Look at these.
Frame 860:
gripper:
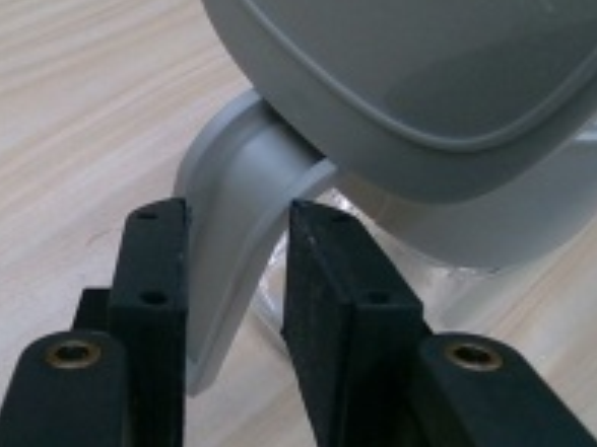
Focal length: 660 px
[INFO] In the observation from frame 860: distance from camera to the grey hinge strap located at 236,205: 10.9 centimeters
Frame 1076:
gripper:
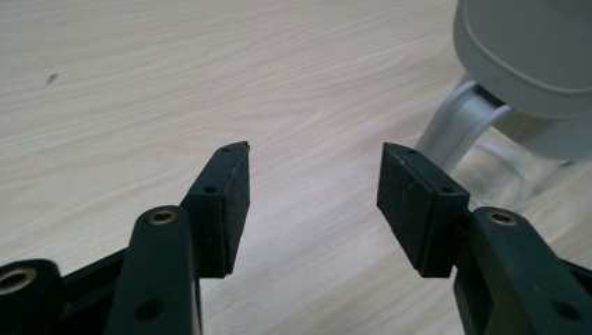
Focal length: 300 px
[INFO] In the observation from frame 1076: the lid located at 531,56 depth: 11.4 centimeters
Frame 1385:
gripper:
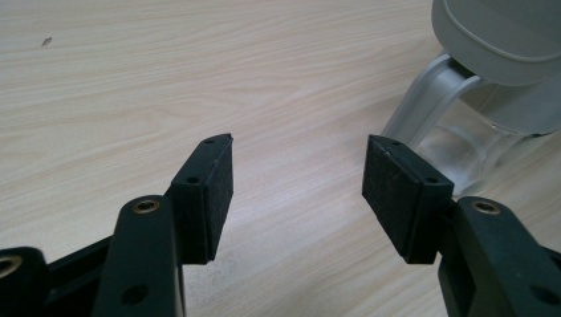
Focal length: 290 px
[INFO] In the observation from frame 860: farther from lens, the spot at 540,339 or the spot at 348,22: the spot at 540,339
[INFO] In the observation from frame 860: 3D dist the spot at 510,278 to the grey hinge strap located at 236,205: 14.7 centimeters
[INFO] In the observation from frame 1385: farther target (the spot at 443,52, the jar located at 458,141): the jar located at 458,141
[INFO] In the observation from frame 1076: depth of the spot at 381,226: 19.3 centimeters
